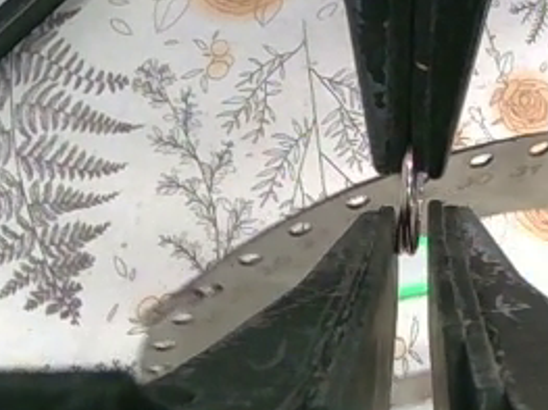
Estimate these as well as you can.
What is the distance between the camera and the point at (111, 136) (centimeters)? Roughly 38.6 centimeters.
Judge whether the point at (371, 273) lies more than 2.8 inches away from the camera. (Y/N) Y.
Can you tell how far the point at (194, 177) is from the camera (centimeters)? Roughly 37.4 centimeters.
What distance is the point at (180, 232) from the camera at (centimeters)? Roughly 36.6 centimeters.
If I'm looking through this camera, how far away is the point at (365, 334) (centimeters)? Roughly 10.4 centimeters.
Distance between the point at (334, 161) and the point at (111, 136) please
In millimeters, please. Roughly 93 millimeters.
